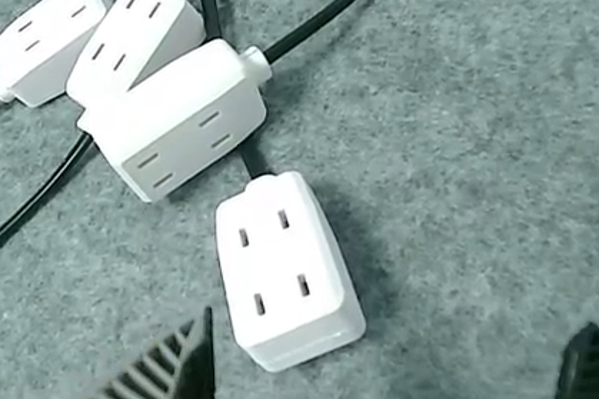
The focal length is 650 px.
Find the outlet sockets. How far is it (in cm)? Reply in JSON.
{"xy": [286, 268], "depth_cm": 15.4}
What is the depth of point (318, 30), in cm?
20.4
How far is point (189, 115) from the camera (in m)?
0.181
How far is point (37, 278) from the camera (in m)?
0.208
